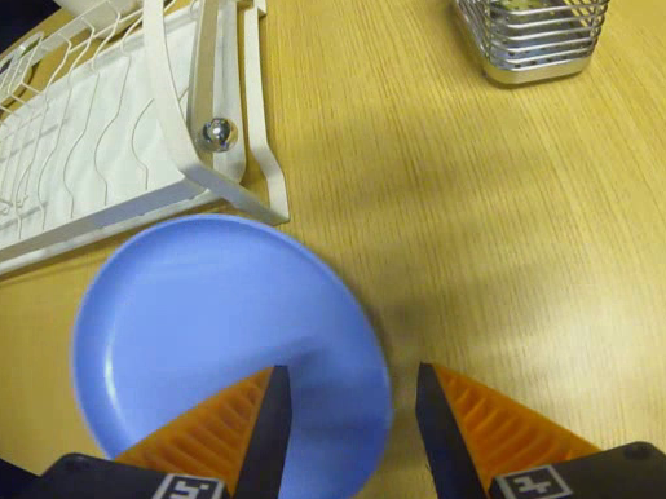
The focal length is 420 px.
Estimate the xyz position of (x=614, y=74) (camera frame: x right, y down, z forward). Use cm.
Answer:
(17.6, -12.1, 19.9)

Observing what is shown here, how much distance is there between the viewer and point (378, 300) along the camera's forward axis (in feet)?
0.707

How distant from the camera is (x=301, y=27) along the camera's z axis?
29.5 centimetres

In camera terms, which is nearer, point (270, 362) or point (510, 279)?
point (510, 279)

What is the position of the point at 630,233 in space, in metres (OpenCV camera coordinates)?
(0.151, -0.005, 0.178)

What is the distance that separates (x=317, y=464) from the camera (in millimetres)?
188

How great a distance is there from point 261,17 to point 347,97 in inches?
5.83

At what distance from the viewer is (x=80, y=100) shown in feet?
1.139

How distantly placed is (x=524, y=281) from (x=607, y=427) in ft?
0.324

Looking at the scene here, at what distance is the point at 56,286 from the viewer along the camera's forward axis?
300 mm

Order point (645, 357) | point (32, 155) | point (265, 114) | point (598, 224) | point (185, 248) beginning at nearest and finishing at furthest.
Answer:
1. point (645, 357)
2. point (598, 224)
3. point (185, 248)
4. point (265, 114)
5. point (32, 155)

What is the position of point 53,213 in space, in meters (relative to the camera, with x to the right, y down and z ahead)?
(-0.247, -0.029, 0.314)

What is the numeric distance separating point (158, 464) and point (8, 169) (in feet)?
1.499

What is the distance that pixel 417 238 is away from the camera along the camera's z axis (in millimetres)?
219

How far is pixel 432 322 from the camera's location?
0.668 ft

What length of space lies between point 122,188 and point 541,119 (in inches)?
11.48

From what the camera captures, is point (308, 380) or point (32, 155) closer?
point (308, 380)

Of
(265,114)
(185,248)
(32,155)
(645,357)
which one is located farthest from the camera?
(32,155)

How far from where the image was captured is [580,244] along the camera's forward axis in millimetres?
187

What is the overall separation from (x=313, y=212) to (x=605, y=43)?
23.5 centimetres

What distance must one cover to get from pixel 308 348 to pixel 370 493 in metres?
0.097

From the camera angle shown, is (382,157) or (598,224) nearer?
(598,224)

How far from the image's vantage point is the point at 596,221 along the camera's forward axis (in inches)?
7.34
